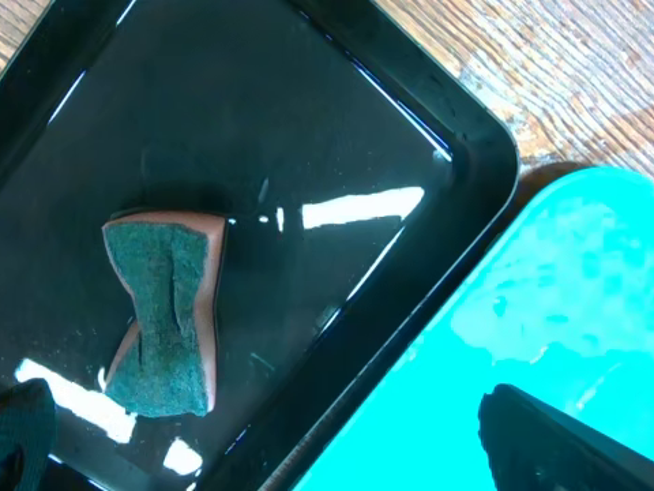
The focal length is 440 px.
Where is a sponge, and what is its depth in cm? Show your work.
Position in the image: (162, 314)
Edge pixels: (164, 212), (164, 416)
Span in the image = 416 - 212 = 204 px
Physical span ≈ 9.7 cm
Distance from the camera = focal length × physical span / span in the image = 440 × 9.7 / 204 = 20.9 cm
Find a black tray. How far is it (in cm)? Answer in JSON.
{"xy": [405, 94], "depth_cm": 21.0}
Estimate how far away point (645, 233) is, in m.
0.24
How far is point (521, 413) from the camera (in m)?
0.08
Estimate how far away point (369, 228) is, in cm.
22.4
